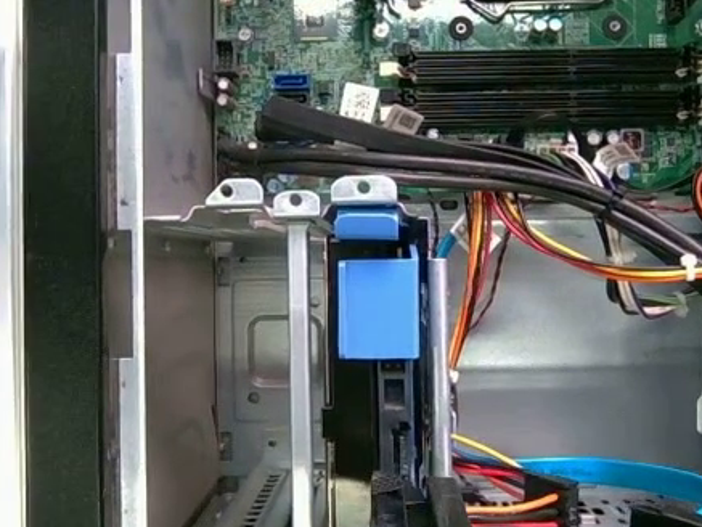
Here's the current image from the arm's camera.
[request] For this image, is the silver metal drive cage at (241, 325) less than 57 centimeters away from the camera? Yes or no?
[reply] Yes
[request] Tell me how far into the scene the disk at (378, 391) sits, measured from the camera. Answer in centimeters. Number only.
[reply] 17.2
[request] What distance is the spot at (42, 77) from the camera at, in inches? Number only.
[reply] 6.1
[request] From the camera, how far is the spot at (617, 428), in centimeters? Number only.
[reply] 31.7
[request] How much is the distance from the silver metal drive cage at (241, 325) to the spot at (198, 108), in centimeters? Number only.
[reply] 10.9
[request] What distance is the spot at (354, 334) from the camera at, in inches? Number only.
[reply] 6.6
